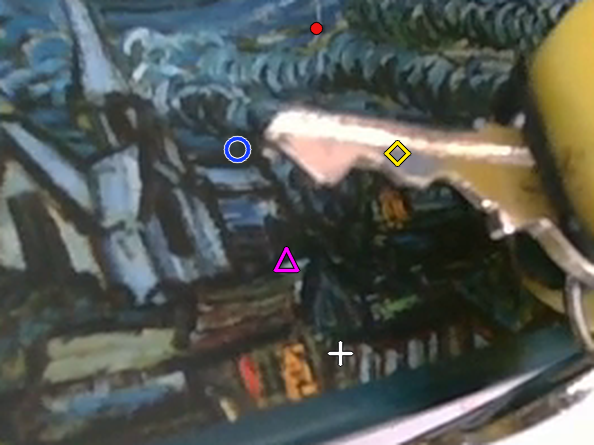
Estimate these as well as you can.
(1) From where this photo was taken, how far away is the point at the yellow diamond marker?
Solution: 5.9 centimetres
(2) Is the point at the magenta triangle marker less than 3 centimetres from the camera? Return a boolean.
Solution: False
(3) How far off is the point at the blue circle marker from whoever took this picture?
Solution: 6.4 centimetres
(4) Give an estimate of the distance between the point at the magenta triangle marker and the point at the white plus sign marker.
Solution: 0.8 centimetres
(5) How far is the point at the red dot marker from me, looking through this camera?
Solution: 7.4 centimetres
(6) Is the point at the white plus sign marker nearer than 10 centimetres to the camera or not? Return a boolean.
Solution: True
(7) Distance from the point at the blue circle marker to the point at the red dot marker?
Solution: 1.5 centimetres
